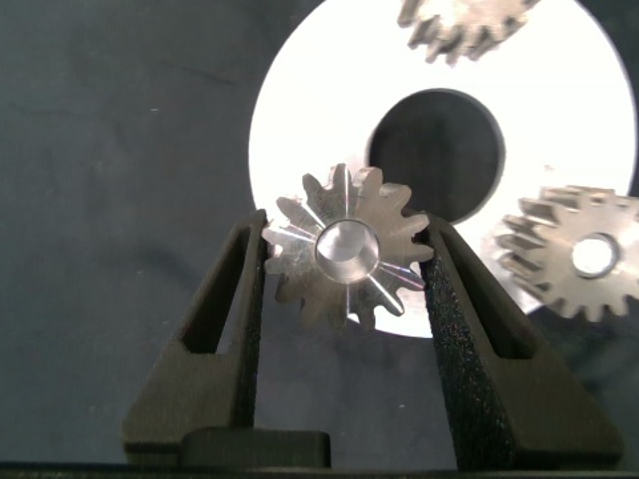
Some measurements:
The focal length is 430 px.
Operator: The white disc seen at column 571, row 120 is it farther from camera than the held gear seen at column 348, row 249? True or false?
Robot: True
Operator: Estimate the camera's range to point column 621, row 257.
Robot: 5.6in
Operator: Which has the lower depth value, point column 482, row 254 or point column 340, row 257?
Robot: Point column 340, row 257
Operator: What's the distance to point column 537, row 337 from the camera position?
Robot: 3.2in
Operator: Depth-wise, which is further back, point column 631, row 455 or point column 357, row 43?
Robot: Point column 631, row 455
Operator: Looking at this photo, what's the depth of point column 353, row 109?
Robot: 6.5in
